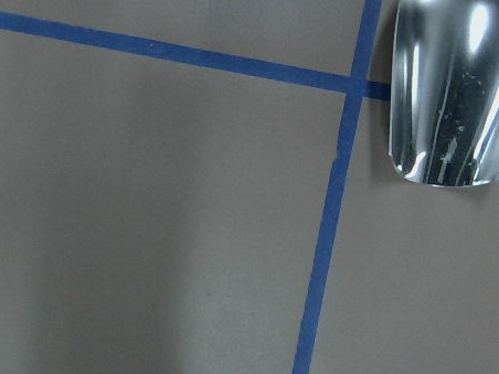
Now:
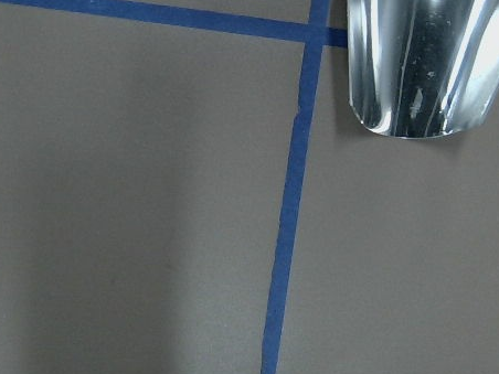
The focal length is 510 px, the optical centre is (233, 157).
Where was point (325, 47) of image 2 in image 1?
[364, 99]
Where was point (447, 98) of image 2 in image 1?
[478, 152]
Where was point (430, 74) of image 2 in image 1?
[459, 129]
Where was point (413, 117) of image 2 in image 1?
[444, 167]
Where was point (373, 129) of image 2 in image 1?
[407, 176]
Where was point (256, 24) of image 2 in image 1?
[301, 74]
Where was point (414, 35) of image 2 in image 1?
[450, 93]
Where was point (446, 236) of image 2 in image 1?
[470, 280]
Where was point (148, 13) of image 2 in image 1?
[202, 59]
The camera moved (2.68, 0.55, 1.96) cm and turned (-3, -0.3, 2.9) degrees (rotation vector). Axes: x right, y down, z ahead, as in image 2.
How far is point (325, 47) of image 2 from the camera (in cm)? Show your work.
In image 1: (364, 99)
Lens distortion: small
Corrected for the turn = (364, 99) rotated by (3, 0.3, -2.9) degrees = (364, 65)
Disparity in x = 364 - 325 = 39 px
Pixels from centre = 364 - 233 = 131 px
Depth = (focal length · move right - pixels from centre · move ahead) / disparity = (510 · 2.68 - 131 · 1.96) / 39 = (1366.8 - 256.76) / 39 = 1110.04 / 39 = 28.5 cm
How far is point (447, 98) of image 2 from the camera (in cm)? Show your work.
In image 1: (478, 152)
Lens distortion: small
Corrected for the turn = (478, 152) rotated by (3, 0.3, -2.9) degrees = (481, 113)
Disparity in x = 481 - 447 = 34 px
Pixels from centre = 481 - 233 = 248 px
Depth = (focal length · move right - pixels from centre · move ahead) / disparity = (510 · 2.68 - 248 · 1.96) / 34 = (1366.8 - 486.08) / 34 = 880.72 / 34 = 25.9 cm
